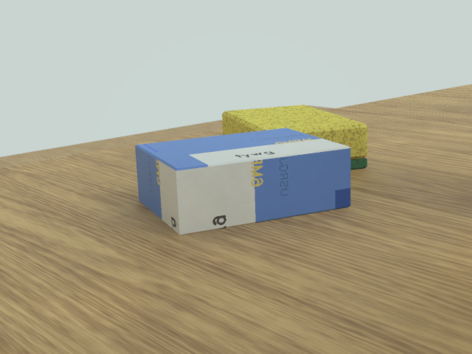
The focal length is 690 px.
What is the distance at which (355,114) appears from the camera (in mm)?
599

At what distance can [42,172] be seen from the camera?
16.55 inches

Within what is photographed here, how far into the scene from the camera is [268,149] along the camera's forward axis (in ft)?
1.042

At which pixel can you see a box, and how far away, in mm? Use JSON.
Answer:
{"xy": [242, 178], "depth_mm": 298}

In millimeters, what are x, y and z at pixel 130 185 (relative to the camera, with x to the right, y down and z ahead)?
(-59, 5, 382)

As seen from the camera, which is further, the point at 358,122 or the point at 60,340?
the point at 358,122

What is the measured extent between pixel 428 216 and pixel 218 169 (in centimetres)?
9.7

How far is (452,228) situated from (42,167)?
26.0cm

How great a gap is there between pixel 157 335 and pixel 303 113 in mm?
260

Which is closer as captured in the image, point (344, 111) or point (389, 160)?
point (389, 160)

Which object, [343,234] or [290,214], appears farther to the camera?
[290,214]

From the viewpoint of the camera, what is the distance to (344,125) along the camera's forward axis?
1.286ft

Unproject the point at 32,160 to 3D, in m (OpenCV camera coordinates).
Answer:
(-1.382, -0.113, 4.668)

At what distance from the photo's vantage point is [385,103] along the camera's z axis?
659 millimetres

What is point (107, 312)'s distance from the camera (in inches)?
8.68

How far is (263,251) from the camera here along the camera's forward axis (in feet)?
0.885

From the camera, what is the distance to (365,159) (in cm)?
39.9

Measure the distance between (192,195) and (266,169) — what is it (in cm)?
3.6
